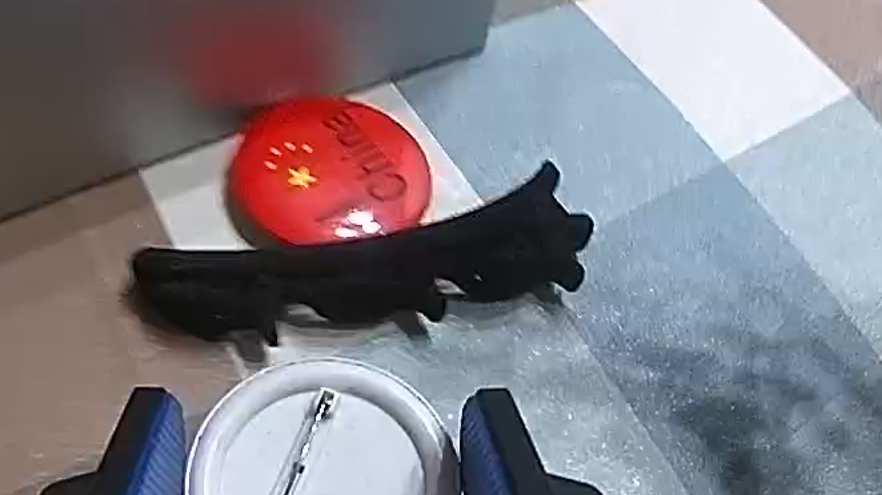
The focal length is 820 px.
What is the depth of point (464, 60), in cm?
20.1
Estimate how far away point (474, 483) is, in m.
0.11
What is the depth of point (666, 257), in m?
0.17
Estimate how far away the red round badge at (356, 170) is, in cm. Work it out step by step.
Physical size ≈ 4.2 cm
Edges: (229, 170), (429, 170)
Size in the image = 429 - 229 = 200 px
Depth = focal length * physical size / size in the image = 820 * 4.2 / 200 = 17.2 cm
